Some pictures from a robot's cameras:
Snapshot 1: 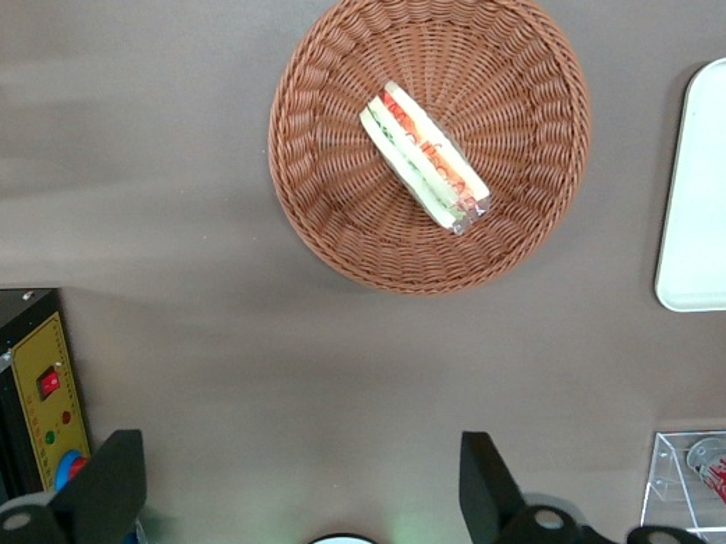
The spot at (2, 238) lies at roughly 56.5 cm from the camera.
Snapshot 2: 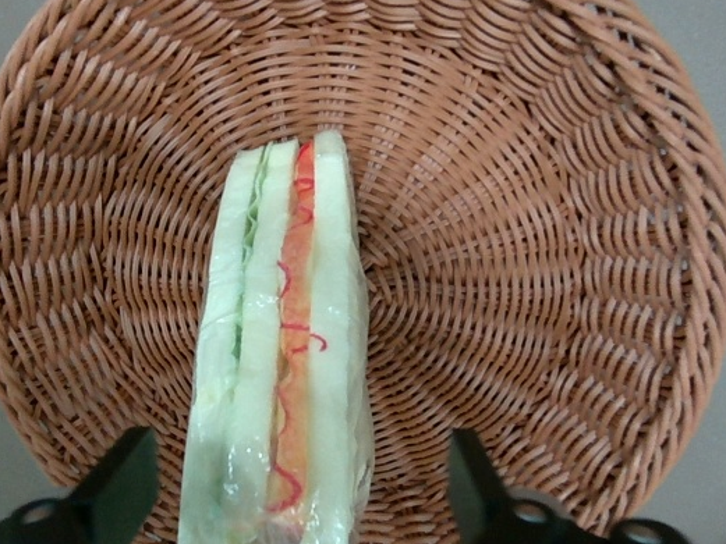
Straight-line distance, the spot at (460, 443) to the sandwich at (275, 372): 6.0 cm.
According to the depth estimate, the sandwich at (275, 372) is 16.6 cm from the camera.
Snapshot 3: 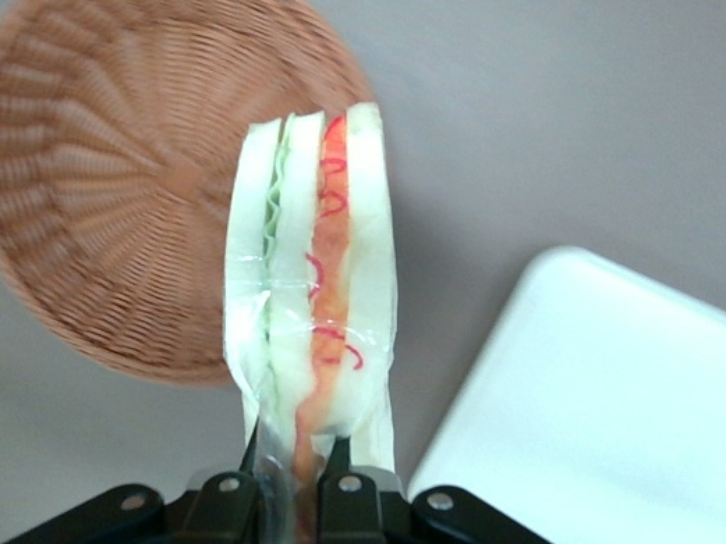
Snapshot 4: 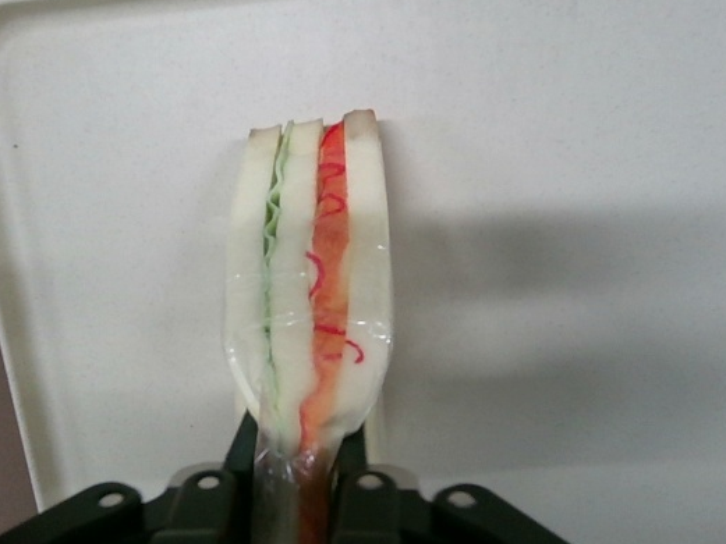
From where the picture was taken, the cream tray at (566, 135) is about 19.7 cm away.
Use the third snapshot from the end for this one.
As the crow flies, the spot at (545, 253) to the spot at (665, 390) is 6.9 cm.
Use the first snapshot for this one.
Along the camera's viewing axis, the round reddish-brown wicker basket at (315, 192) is 53.9 cm out.
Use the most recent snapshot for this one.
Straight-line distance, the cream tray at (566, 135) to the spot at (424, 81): 5.5 cm.
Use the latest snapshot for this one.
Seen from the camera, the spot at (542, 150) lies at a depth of 19.8 cm.
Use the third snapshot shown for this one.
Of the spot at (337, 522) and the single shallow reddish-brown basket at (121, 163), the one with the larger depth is the single shallow reddish-brown basket at (121, 163).
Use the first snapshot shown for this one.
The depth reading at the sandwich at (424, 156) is 46.4 cm.
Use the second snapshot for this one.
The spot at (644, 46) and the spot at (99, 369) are 26.0 cm apart.
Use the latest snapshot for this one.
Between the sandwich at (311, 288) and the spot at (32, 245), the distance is 14.7 cm.
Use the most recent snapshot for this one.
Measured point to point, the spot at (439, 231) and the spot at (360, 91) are 6.0 cm apart.
